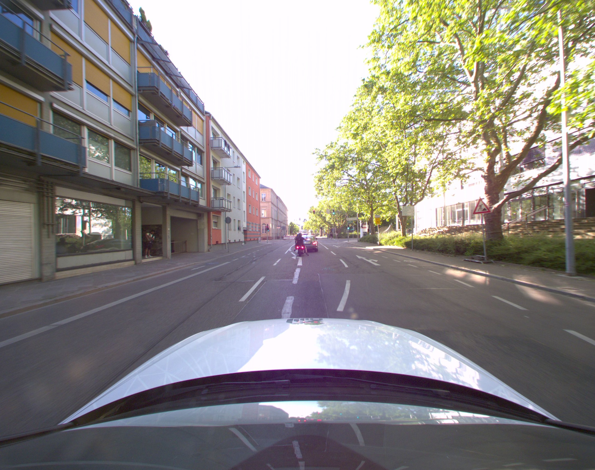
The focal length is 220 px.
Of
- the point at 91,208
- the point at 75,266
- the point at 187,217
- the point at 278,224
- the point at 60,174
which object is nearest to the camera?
the point at 60,174

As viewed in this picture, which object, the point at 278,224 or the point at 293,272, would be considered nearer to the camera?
the point at 293,272

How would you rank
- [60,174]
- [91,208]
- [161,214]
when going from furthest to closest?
[161,214] > [91,208] > [60,174]

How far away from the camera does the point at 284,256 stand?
1529 cm

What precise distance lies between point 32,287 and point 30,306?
2.51m

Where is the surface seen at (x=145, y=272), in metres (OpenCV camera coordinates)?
(-6.77, 1.65, 9.63)

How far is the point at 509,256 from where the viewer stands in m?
9.51

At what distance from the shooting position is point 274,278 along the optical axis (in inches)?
307

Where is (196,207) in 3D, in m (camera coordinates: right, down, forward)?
(-7.57, -1.86, 15.96)

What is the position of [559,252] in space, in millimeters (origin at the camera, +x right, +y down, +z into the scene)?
(9173, 661, 7921)

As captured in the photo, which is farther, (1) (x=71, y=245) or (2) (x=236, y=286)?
(1) (x=71, y=245)

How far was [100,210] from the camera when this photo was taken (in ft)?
37.5

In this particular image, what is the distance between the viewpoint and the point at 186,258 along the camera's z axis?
1522cm

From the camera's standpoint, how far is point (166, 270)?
401 inches

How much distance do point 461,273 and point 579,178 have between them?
19326mm

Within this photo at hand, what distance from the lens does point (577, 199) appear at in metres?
17.8

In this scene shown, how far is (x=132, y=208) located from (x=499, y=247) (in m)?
17.9

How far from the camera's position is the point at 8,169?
6.61 m

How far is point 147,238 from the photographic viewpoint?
42.1 ft

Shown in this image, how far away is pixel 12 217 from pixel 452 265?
16.1 m

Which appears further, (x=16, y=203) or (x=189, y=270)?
(x=189, y=270)

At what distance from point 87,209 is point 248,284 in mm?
10635

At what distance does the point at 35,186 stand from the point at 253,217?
29421mm
